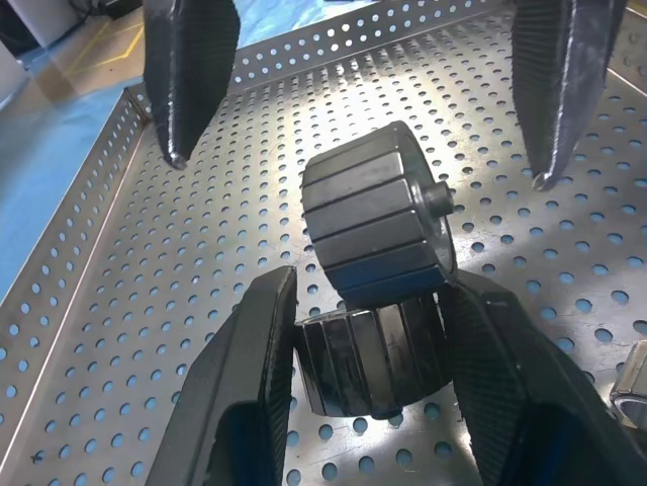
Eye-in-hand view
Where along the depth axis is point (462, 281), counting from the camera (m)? ~0.092 m
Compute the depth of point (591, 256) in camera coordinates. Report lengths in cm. ~17.8 cm
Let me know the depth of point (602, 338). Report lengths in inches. ~6.1 in
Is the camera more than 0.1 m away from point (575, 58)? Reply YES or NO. NO
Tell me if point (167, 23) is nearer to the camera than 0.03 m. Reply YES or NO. NO
